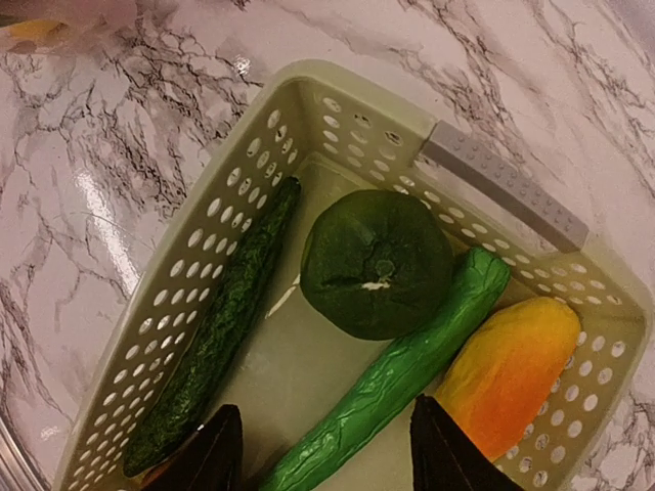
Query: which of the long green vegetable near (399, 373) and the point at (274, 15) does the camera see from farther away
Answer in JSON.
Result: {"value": "point at (274, 15)"}
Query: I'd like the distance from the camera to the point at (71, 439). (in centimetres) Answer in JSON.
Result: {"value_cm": 12.0}
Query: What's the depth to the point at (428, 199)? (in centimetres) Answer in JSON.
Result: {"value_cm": 17.2}
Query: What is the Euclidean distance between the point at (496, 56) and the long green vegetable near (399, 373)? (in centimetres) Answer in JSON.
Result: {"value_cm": 22.5}
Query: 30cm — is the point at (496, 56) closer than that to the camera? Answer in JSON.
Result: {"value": true}
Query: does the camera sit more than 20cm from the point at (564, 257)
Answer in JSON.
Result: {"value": false}
